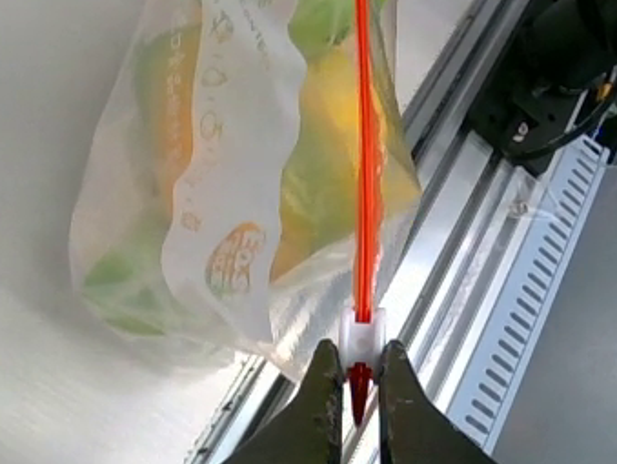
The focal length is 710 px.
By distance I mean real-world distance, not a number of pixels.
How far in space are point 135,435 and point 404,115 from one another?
0.257m

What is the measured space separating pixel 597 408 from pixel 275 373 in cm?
22.8

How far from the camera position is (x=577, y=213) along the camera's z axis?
0.499 m

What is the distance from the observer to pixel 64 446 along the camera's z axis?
0.325 metres

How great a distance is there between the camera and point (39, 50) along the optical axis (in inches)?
14.83

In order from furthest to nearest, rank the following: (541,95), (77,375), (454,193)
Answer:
1. (541,95)
2. (454,193)
3. (77,375)

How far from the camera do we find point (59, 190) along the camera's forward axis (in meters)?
0.359

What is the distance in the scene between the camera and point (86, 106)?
0.377m

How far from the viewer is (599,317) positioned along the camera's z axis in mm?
478

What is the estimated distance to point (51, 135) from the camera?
36.6 cm

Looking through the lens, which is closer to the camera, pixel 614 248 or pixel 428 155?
pixel 428 155

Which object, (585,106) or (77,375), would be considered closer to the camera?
(77,375)

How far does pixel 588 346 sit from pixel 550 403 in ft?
0.180

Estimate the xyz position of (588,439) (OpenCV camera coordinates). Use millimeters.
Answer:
(183, 135, 443)

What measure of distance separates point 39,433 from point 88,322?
0.054 meters

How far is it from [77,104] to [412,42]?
0.740 feet

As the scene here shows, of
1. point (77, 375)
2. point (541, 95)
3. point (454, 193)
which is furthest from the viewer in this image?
point (541, 95)

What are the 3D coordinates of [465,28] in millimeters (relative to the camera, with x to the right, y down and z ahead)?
(113, -146, 509)

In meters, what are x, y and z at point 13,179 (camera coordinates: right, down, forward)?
(-0.139, -0.025, 0.352)

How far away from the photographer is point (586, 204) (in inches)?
19.88

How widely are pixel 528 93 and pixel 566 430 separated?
23.3 cm

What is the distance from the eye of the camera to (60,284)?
34.5 cm

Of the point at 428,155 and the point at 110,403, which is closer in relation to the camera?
the point at 110,403
